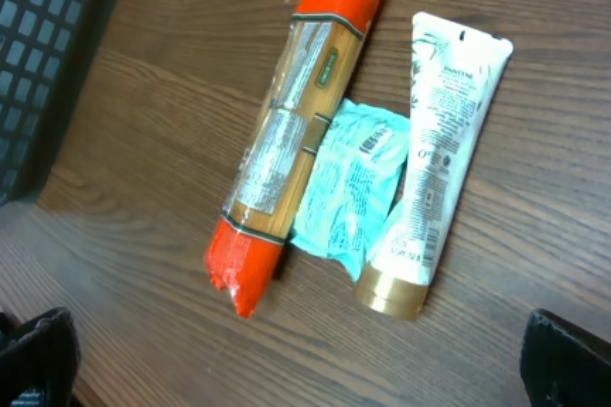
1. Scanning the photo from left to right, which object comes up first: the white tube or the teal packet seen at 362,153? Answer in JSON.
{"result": "the teal packet"}
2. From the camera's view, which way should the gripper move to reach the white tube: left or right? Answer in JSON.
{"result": "right"}
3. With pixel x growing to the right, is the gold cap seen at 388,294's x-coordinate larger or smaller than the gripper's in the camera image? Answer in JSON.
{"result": "larger"}
